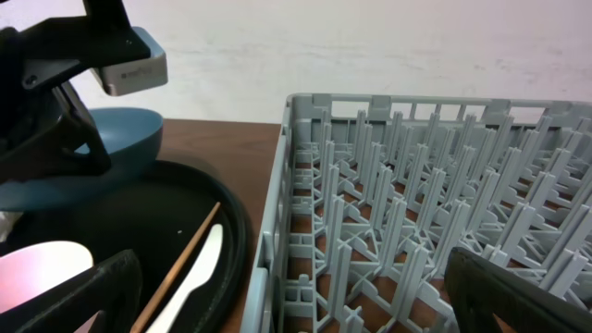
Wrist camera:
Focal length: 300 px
> how much do we shift the wrist sideways to center the fingers on the dark blue plate near (128, 125)
Round it. Tell me briefly.
For the dark blue plate near (128, 125): 0.21 m left.
> Going 0.4 m along the direction the fingers point: short of the dark blue plate near (128, 125) still? Answer yes or no.
no
